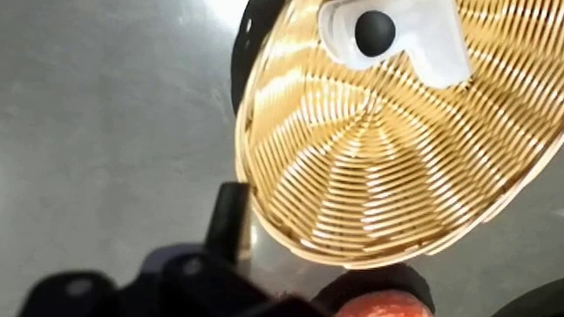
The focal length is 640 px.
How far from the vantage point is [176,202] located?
1.281 feet

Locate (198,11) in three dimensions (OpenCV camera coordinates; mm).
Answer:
(-44, -77, 336)

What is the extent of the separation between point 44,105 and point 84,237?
0.09 meters

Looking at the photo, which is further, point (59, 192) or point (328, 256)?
point (59, 192)

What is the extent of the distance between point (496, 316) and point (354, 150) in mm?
176

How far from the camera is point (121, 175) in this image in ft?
1.24

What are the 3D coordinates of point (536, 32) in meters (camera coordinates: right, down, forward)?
(0.134, -0.066, 0.330)

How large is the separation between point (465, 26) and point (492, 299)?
20.3 cm

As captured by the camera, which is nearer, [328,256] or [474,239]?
[328,256]

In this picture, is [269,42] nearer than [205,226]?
Yes

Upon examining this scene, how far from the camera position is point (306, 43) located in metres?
0.34

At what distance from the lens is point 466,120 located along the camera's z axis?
366mm

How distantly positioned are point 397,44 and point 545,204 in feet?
0.58

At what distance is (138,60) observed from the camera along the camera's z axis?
347 mm

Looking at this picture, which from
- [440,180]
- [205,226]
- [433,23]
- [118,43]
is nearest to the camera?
[433,23]

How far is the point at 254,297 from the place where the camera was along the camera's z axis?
0.11 m

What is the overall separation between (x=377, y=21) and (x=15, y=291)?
28.3 cm

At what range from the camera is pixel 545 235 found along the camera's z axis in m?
0.42

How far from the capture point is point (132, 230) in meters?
0.40

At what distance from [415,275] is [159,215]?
0.573 feet

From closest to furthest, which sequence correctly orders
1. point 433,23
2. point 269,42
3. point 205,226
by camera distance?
point 269,42 < point 433,23 < point 205,226

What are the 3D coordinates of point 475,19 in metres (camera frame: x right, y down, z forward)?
(0.107, -0.077, 0.348)

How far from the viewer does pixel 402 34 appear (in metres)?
0.31
